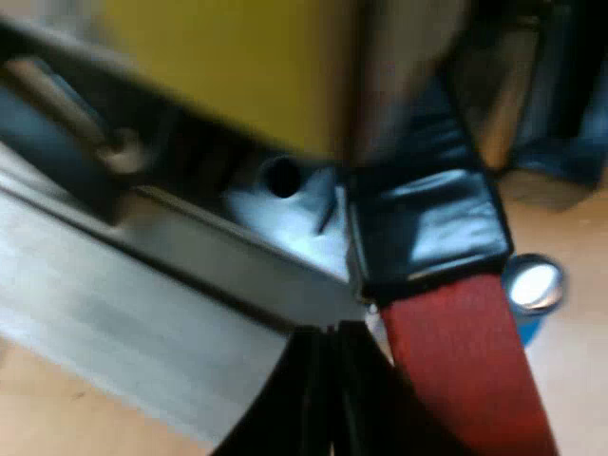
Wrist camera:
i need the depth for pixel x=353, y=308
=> 0.23 m
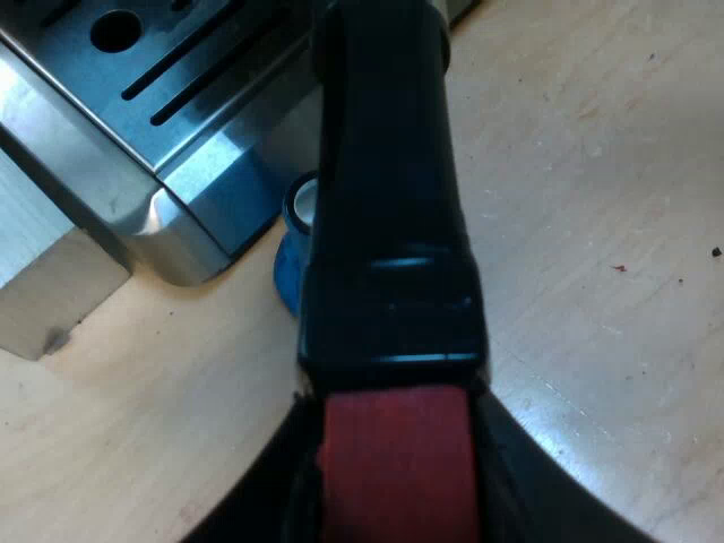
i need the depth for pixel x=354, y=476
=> 0.09 m
